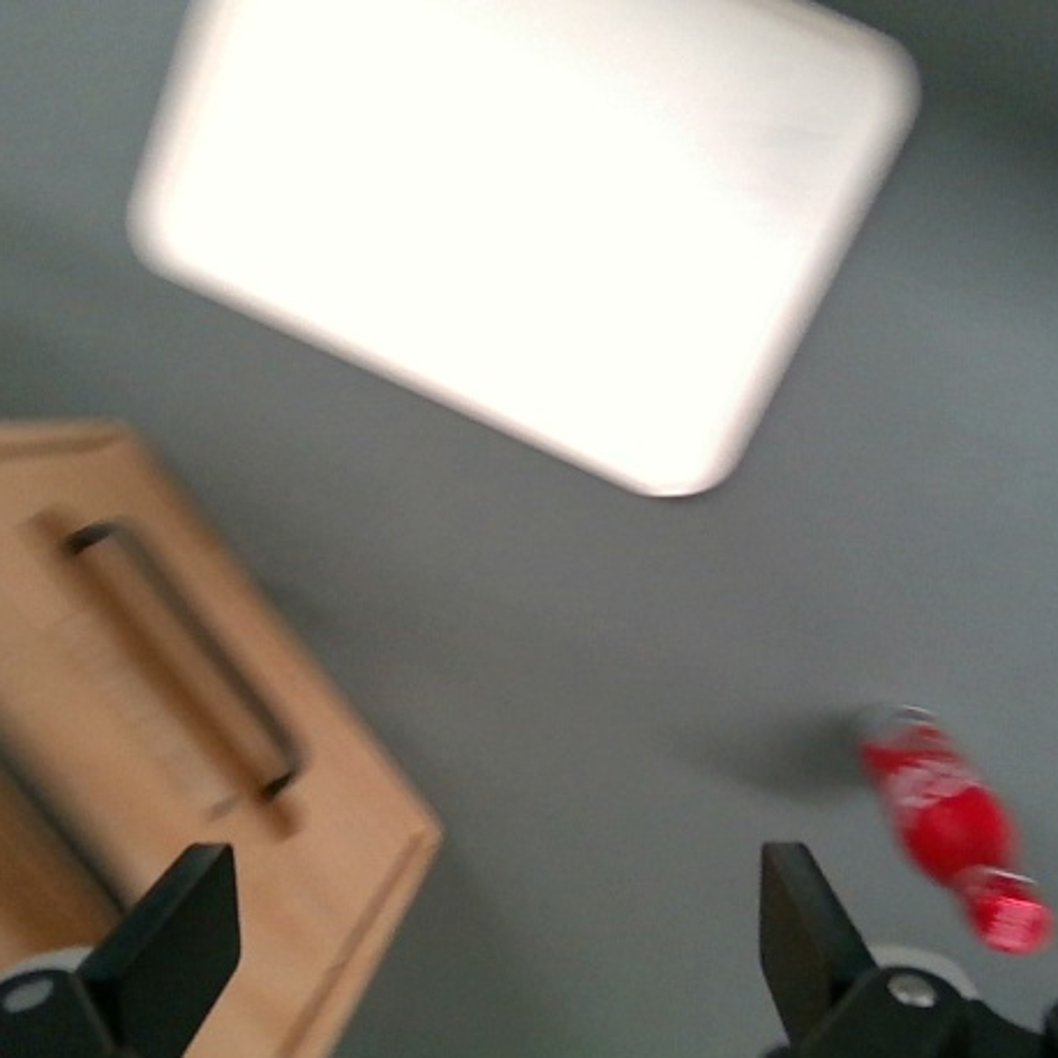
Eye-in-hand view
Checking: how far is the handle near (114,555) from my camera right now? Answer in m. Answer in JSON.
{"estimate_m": 0.47}
